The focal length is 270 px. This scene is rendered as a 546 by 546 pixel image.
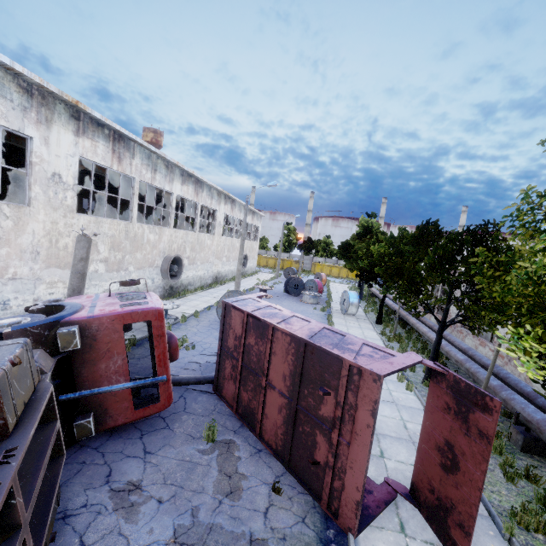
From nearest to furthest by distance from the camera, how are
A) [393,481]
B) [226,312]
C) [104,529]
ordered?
1. [104,529]
2. [393,481]
3. [226,312]

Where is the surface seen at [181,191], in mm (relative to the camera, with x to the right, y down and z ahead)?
(-7055, -6267, 21000)

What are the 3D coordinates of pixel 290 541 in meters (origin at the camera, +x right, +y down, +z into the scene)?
(0.31, 4.69, 4.77)

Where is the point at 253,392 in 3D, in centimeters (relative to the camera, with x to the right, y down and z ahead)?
(-52, 321, 736)

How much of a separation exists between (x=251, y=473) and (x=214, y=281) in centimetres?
2487

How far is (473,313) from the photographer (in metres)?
9.99

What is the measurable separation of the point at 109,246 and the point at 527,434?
61.7ft

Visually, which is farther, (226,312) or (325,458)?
(226,312)

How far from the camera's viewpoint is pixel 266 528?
4.93 m

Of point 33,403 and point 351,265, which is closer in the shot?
point 33,403

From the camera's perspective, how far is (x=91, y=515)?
4.78m

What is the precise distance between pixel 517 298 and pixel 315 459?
16.8ft

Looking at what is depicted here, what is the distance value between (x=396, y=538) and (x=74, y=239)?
15313 mm

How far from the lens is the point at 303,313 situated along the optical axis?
22.0 metres

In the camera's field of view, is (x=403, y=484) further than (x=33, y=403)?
Yes

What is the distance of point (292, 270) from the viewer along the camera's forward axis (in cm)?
4362

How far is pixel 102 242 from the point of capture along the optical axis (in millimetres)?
14383

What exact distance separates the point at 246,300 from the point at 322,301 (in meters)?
20.2

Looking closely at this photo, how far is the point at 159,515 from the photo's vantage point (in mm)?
4922

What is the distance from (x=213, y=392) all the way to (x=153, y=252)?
12.7 meters

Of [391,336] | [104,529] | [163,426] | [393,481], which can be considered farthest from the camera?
[391,336]

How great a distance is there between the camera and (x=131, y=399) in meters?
6.64

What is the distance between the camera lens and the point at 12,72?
31.2 ft
